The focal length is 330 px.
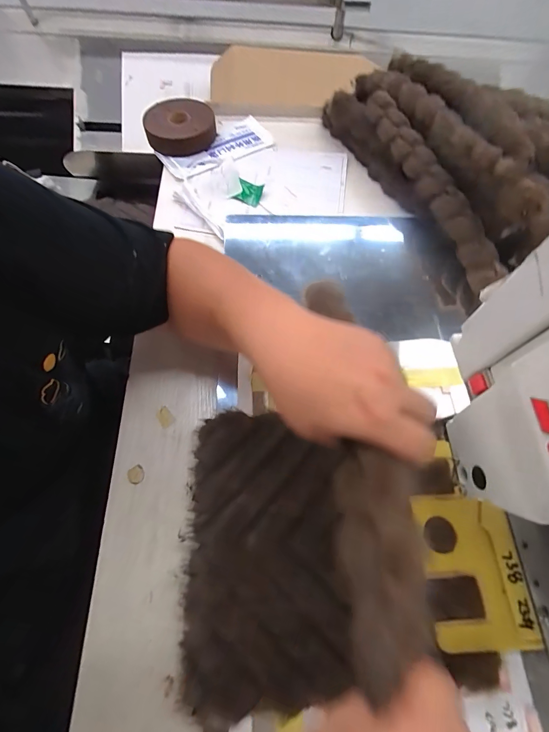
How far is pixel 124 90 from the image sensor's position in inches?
33.57

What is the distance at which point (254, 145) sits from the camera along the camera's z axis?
62.9cm

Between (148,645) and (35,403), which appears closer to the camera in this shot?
(35,403)

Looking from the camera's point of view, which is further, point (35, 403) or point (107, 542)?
point (107, 542)

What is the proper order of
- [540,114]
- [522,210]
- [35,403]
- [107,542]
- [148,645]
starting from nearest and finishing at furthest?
1. [35,403]
2. [148,645]
3. [107,542]
4. [522,210]
5. [540,114]

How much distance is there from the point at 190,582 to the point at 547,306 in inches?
13.91

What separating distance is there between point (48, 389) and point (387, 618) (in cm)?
29.1

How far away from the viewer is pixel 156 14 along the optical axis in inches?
33.55

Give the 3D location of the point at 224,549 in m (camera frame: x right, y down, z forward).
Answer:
(-0.046, 0.173, 0.312)

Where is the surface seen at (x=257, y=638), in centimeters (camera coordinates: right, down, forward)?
(-1.4, 23.0, 28.0)

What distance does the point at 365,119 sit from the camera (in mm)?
571

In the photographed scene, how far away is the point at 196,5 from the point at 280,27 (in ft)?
0.696

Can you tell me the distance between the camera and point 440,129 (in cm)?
48.5

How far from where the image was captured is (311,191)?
0.591m

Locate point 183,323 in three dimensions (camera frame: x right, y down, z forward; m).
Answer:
(-0.105, -0.049, 0.385)

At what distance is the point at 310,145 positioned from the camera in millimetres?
651

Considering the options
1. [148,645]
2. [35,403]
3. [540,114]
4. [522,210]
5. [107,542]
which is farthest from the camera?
[540,114]

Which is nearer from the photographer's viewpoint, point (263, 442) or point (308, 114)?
point (263, 442)

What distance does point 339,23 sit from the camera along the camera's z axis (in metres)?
0.869

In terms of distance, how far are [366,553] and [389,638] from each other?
4.2cm

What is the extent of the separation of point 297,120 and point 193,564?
0.788m

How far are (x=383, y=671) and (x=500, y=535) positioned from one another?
0.718 ft

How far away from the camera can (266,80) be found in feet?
2.999
